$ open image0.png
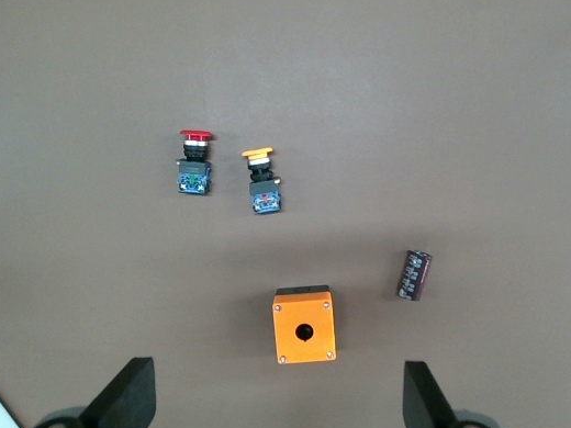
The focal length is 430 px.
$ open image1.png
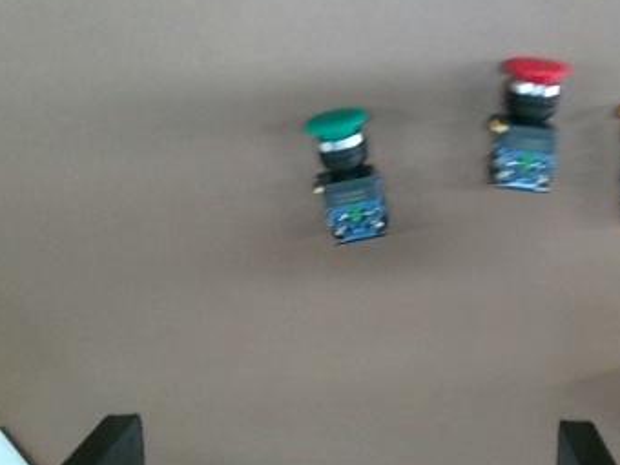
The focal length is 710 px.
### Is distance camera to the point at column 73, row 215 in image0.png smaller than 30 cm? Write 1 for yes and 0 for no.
0

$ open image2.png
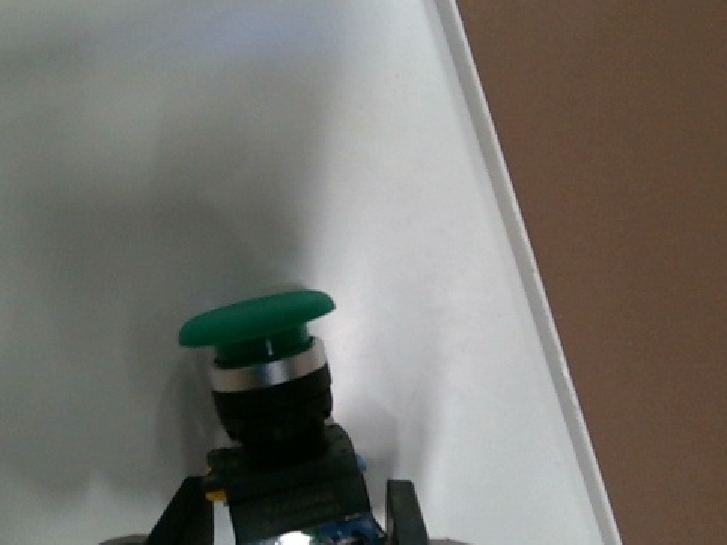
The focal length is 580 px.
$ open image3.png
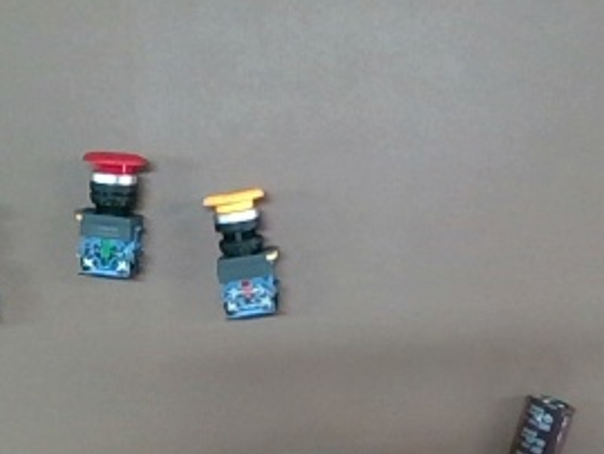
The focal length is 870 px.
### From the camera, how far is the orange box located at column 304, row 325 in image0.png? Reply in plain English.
The depth is 52.1 cm.

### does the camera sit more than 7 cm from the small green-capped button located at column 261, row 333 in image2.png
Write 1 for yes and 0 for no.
1

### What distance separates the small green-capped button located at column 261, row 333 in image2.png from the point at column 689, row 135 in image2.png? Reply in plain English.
Looks like 18.1 cm.

